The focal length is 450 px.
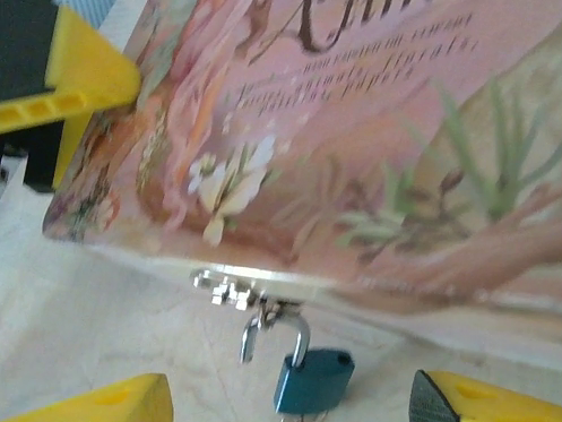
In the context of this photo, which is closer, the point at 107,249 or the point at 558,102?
the point at 558,102

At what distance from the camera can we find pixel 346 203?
92 millimetres

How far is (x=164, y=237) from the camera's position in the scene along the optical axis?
0.132m

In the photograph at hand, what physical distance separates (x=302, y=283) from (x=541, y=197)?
4.6cm

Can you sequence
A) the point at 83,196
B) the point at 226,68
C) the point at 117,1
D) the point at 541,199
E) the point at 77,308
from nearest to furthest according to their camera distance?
the point at 541,199 → the point at 226,68 → the point at 83,196 → the point at 77,308 → the point at 117,1

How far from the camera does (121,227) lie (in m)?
0.150

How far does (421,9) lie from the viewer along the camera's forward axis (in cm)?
10.2

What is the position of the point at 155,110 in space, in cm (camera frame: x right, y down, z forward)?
(-4.9, -3.9, 17.4)

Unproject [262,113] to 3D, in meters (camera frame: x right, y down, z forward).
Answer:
(-0.005, -0.027, 0.127)

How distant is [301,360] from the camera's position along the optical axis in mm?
144

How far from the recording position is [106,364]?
27.4 centimetres

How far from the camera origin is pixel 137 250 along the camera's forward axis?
138 mm

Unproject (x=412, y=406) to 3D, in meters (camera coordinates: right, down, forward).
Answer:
(0.028, 0.041, 0.091)

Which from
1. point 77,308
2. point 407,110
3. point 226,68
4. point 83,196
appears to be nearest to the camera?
point 407,110

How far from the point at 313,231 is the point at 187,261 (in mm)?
43

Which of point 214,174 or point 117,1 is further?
point 117,1

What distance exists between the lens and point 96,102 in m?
0.182

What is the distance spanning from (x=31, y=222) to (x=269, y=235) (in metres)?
0.456

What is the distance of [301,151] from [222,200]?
0.027 metres

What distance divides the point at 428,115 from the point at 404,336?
9.9cm

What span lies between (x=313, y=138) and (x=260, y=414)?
0.432 feet

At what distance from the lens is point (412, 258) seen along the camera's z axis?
0.077m

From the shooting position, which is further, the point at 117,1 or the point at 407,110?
the point at 117,1
